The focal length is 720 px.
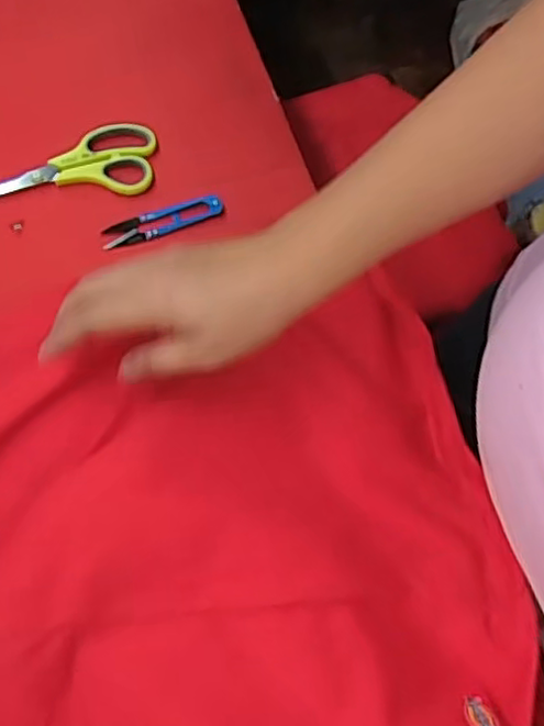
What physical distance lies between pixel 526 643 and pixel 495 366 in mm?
168

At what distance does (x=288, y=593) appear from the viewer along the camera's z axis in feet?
1.523

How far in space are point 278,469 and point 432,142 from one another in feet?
0.755

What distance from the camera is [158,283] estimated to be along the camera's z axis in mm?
432

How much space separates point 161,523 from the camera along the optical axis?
0.466 m

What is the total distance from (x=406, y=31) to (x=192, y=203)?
133.7 centimetres

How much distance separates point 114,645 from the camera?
437 millimetres

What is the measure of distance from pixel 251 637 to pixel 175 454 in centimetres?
11.9

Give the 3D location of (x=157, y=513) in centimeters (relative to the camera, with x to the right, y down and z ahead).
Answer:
(-7.7, 9.5, 46.8)

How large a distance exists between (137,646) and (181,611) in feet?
0.108

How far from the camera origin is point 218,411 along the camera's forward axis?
50.3 cm

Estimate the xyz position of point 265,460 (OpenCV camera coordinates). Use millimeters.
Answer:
(-9, 64, 499)

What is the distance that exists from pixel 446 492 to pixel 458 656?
0.100 metres

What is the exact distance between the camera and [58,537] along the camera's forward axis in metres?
0.451

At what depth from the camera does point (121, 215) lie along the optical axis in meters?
0.586

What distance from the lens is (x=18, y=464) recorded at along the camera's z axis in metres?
0.471

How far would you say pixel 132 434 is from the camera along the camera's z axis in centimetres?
48.4

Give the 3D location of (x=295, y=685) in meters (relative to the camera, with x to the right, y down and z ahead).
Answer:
(0.008, 0.184, 0.442)
